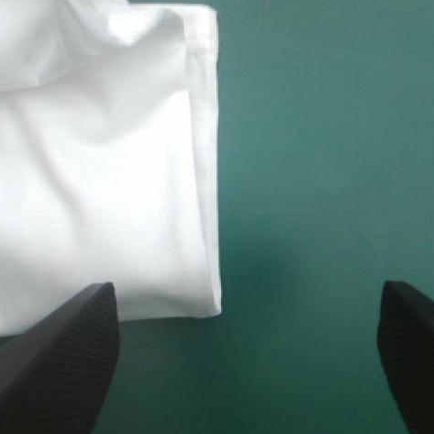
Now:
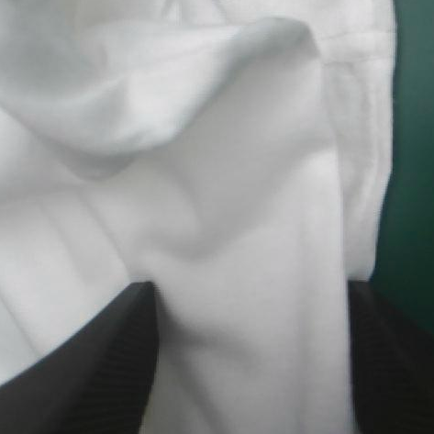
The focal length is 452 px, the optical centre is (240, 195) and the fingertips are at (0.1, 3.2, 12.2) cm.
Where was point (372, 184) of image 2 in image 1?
[209, 120]
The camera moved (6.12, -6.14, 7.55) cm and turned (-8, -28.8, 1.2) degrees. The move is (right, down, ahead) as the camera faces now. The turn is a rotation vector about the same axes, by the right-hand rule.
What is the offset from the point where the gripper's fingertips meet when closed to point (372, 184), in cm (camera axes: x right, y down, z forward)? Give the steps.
Same point in image 1: (209, 120)
Lens distortion: small
Corrected for the turn = (209, 120) rotated by (8, 28.8, -1.2) degrees = (451, 39)
Parallax in y = 39 - 184 = -145 px
Pixels from centre = 39 - 195 = -156 px
Depth = (focal length * move down - pixels from centre * move ahead) / parallax = (452 * (-6.14) - (-156) * 7.55) / (-145) = (-2775.28 - (-1177.8)) / (-145) = -1597.48 / (-145) = 11.0 cm
Right of the camera = (x - centre x) * depth / focal length = (372 - 240) * 11.0 / 452 = 3.2 cm
Down from the camera = (y - centre y) * depth / focal length = (184 - 195) * 11.0 / 452 = -0.3 cm
From the fingertips = (right, down, depth) - fingertips = (3.2, -0.3, 11.0) - (0.1, 3.2, 12.2) = (3.1, -3.5, -1.2) cm
Between the fingers? no
